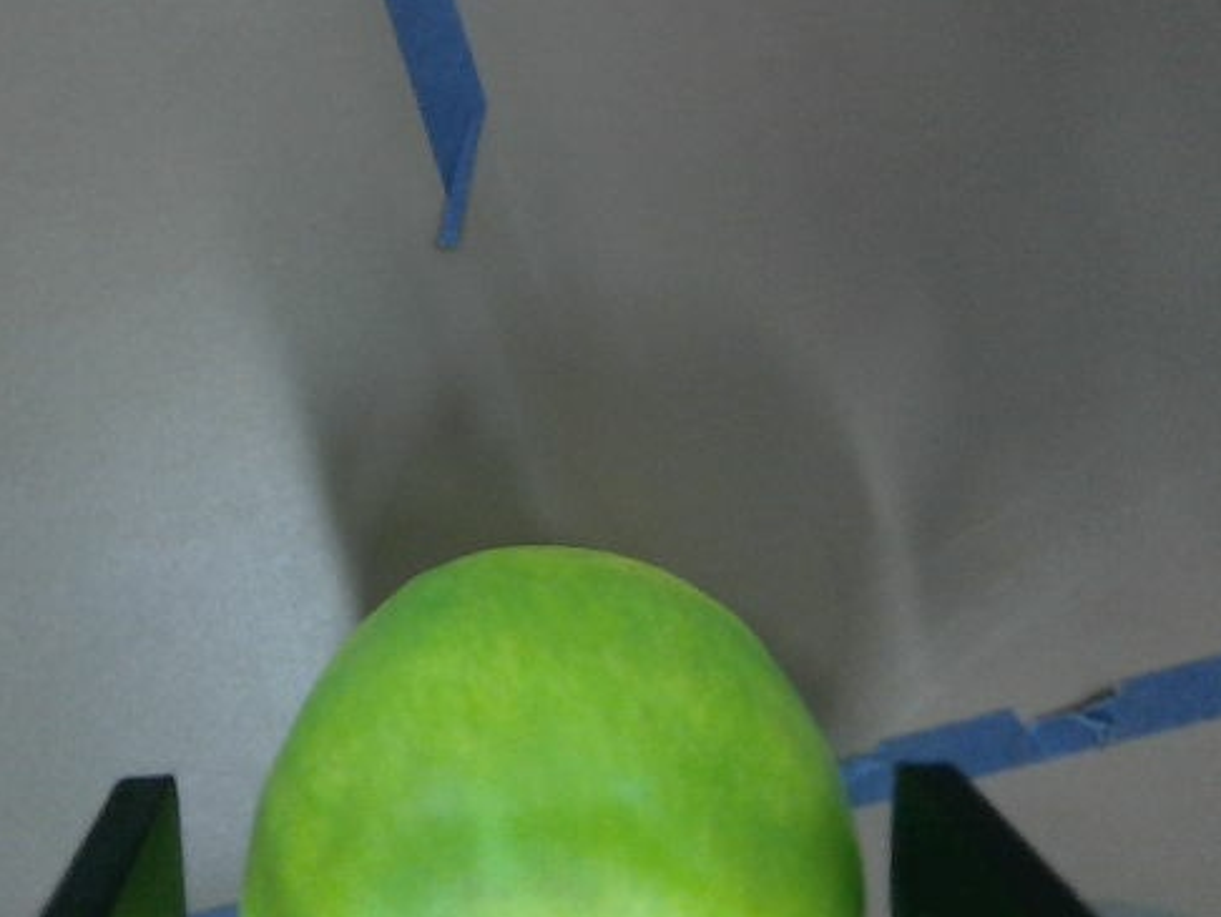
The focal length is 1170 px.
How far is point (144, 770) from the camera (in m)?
0.20
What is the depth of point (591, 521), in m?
0.18
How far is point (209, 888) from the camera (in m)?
0.20
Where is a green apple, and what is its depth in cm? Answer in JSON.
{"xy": [551, 770], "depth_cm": 12.4}
